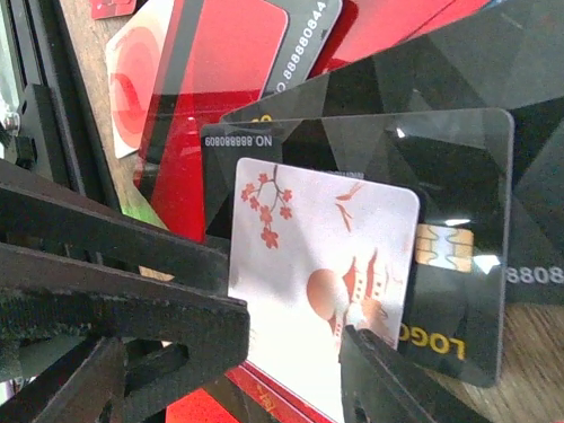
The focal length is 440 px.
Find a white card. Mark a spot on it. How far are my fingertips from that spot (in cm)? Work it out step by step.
Where the fingertips would meet: pixel (232, 355), depth ≈ 9.5 cm
White card: pixel (322, 244), depth ≈ 10.9 cm
Ahead = object depth - fingertip depth = 10.9 - 9.5 = 1.4 cm
Right of the fingertips ≈ 2.2 cm
Down from the fingertips ≈ -2.3 cm
Total distance = √(ahead² + right² + down²) = √(1.4² + 2.2² + (-2.3)²) = 3.5 cm
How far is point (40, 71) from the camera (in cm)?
28.1
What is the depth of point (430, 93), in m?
0.088
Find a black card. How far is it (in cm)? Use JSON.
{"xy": [510, 58], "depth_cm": 7.8}
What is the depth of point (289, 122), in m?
0.114
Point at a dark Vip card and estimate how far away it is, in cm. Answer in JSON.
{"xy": [447, 156], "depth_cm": 8.6}
